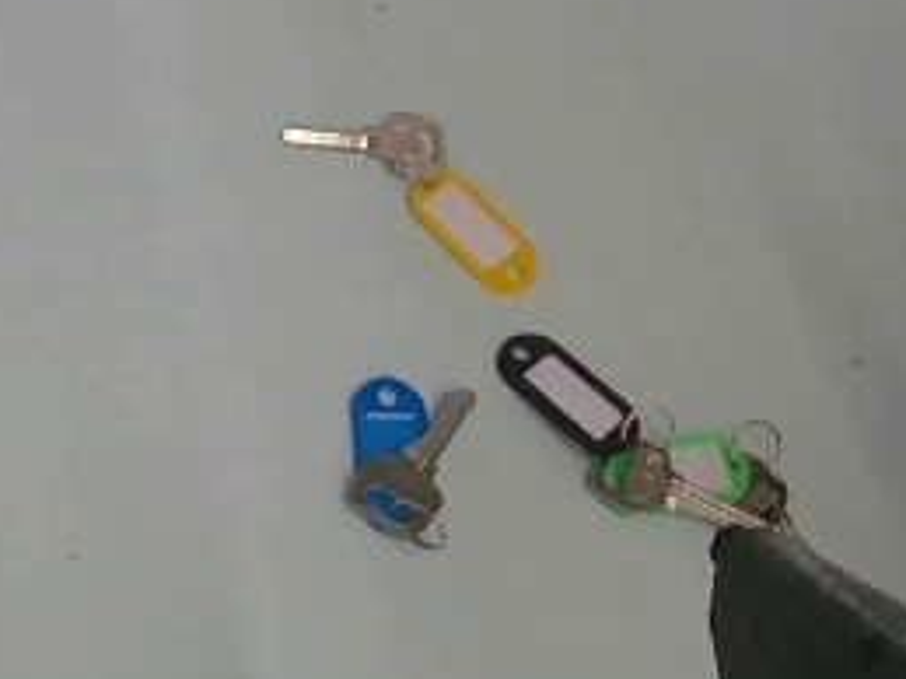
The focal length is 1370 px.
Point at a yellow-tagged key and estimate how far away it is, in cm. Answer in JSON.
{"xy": [456, 208], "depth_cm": 42.7}
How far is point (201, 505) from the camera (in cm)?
36.6
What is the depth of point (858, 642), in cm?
11.2
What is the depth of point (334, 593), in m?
0.363
